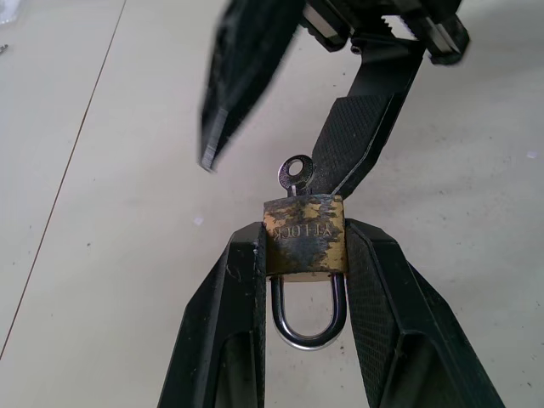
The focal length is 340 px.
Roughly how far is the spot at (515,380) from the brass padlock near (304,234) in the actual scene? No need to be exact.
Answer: Approximately 107 millimeters.
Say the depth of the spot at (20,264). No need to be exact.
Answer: 194 millimeters from the camera.
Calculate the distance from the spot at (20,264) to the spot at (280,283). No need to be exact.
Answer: The distance is about 181 millimeters.
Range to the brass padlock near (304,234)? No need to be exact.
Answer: It's about 90 millimeters away.
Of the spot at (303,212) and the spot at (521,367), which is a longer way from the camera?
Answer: The spot at (521,367) lies farther out.
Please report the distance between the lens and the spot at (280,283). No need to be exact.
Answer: Around 94 millimeters.
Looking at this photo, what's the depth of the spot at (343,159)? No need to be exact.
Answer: Depth: 108 millimeters.
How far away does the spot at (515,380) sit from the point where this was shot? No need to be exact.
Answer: Depth: 124 millimeters.
